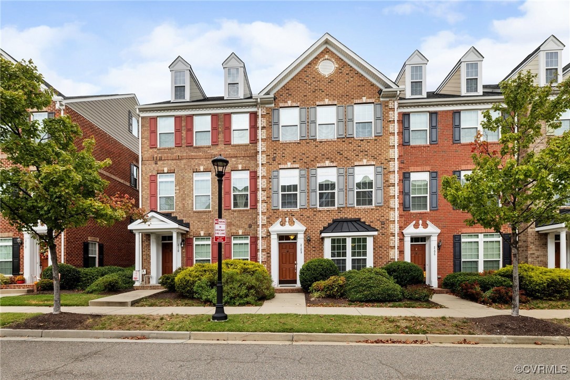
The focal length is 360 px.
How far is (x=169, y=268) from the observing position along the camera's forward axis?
18.8m

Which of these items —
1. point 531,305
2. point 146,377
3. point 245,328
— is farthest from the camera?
point 531,305

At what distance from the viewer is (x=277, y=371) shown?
21.1 ft

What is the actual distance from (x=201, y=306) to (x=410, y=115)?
13.5m

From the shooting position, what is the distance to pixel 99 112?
2134 cm

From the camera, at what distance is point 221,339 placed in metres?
8.67

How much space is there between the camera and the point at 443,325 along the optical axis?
9430 millimetres

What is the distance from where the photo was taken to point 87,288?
1553cm

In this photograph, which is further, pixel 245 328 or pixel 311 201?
pixel 311 201

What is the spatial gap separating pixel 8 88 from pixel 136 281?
1041 centimetres

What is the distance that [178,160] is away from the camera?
18.8 meters

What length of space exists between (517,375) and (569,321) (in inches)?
222

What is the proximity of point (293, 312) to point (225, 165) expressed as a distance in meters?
4.98

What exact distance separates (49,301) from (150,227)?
507cm

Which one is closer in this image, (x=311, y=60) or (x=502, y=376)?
(x=502, y=376)

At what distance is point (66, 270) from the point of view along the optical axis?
55.0 ft

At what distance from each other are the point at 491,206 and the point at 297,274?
383 inches

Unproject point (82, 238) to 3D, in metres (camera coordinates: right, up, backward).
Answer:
(-10.71, -2.59, -18.95)

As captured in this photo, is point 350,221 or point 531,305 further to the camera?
point 350,221

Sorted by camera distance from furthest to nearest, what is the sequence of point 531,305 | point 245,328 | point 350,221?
1. point 350,221
2. point 531,305
3. point 245,328

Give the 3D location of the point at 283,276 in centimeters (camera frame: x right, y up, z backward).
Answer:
(-8, -421, -1748)

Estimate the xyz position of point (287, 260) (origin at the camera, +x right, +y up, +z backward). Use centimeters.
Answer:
(13, -346, -1756)

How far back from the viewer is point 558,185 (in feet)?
30.5
